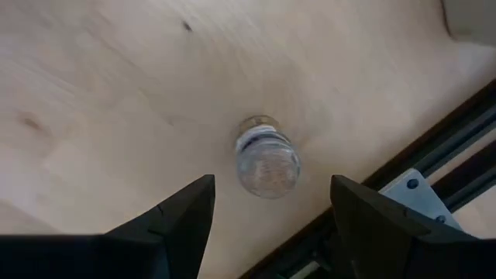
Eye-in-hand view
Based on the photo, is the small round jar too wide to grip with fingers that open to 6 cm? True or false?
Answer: False.
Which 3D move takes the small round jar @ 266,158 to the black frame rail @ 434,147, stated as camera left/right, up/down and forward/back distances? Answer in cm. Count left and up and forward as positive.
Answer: (-13.8, 0.4, 5.3)
